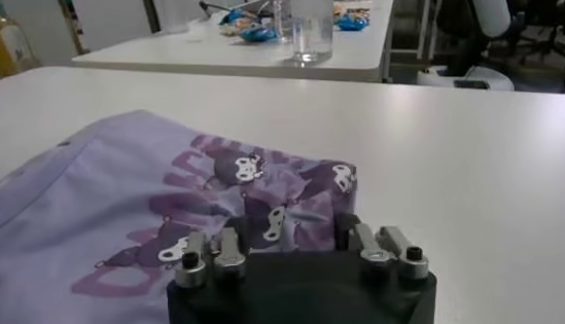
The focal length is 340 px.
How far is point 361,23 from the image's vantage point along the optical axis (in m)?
0.82

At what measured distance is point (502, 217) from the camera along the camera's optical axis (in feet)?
0.76

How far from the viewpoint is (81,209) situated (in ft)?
0.78

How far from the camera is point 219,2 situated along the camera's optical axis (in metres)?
2.62

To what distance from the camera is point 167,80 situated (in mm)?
547

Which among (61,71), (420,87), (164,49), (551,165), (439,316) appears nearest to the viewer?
(439,316)

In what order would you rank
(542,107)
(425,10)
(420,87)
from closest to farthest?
(542,107) < (420,87) < (425,10)

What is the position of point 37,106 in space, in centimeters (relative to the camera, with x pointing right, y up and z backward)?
(-33.0, 7.5, -48.0)

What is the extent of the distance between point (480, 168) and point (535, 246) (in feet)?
0.30

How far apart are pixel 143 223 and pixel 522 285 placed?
0.777ft

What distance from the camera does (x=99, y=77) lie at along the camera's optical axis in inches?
22.94

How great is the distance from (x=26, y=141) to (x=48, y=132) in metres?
0.03

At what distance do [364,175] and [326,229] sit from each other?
0.08 m

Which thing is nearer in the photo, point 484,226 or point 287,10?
point 484,226

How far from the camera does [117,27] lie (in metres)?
1.78

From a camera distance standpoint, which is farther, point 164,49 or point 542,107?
point 164,49

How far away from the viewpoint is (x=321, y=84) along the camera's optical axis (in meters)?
0.48

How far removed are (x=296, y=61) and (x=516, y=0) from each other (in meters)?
3.58

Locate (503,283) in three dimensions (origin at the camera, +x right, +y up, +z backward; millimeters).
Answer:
(127, -70, -185)

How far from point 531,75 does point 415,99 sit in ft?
10.35

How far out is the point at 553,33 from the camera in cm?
306.4

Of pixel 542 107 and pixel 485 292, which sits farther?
pixel 542 107

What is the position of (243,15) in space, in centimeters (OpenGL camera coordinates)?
(-9.9, 37.6, -89.4)
